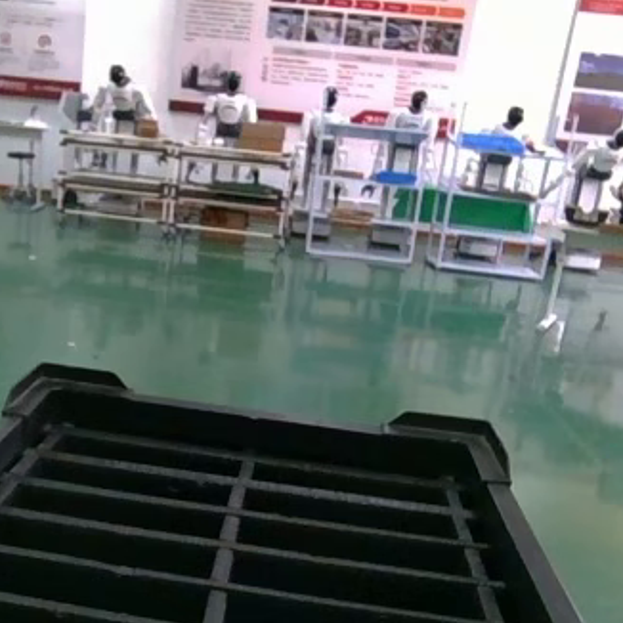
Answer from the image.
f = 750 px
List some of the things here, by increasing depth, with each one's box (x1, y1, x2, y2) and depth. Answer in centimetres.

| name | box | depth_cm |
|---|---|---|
| metal workbench | [428, 134, 566, 281] | 537.8 |
| brown cardboard box | [237, 122, 287, 153] | 576.2 |
| metal workbench | [306, 124, 428, 266] | 586.9 |
| metal workbench | [170, 143, 294, 247] | 592.4 |
| brown cardboard box | [201, 206, 250, 245] | 603.1 |
| metal workbench | [54, 130, 178, 226] | 605.5 |
| black stool | [8, 151, 36, 204] | 649.0 |

